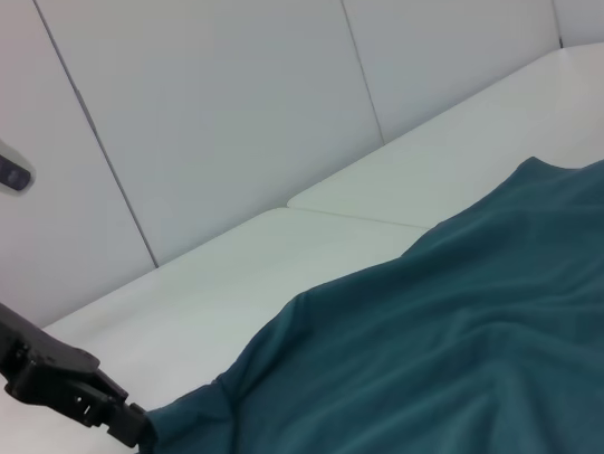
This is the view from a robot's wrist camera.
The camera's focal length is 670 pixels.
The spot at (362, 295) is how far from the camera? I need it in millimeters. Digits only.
522
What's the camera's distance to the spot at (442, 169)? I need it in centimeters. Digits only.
79.5
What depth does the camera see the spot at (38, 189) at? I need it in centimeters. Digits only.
75.9
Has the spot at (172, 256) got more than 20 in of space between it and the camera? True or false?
true
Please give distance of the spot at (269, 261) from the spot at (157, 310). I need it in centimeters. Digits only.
12.7
